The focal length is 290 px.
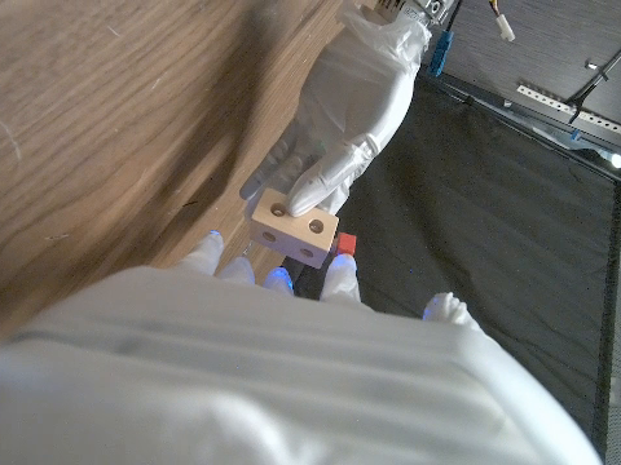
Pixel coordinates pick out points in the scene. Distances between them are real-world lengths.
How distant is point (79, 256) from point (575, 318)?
3.322 feet

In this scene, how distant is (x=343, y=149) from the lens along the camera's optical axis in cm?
21.6

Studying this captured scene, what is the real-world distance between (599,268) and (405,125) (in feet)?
2.160

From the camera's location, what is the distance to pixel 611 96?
5.415 feet

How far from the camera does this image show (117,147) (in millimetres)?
182

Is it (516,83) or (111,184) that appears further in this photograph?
(516,83)

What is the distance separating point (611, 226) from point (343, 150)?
1082 mm

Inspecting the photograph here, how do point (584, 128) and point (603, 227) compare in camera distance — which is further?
point (584, 128)

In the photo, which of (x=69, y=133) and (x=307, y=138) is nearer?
(x=69, y=133)

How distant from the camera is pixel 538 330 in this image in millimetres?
718

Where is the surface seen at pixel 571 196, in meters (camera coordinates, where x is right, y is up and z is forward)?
(0.801, 0.100, 0.900)

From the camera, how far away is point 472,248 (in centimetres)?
79.7

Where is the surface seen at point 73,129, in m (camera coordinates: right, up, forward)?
(-0.127, 0.051, 0.154)

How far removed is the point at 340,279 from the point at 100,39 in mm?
166

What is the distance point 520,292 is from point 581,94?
163.1 centimetres

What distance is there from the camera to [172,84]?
0.655ft

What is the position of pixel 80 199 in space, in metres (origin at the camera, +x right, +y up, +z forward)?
(-0.139, 0.018, 0.173)

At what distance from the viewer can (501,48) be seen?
1793 mm

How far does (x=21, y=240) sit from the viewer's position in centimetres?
15.2

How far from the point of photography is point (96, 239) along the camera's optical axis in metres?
0.195

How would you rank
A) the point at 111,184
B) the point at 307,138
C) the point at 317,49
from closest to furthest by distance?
the point at 111,184 → the point at 307,138 → the point at 317,49

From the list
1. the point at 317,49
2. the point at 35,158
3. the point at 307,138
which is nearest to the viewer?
the point at 35,158

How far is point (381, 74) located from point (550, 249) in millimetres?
874
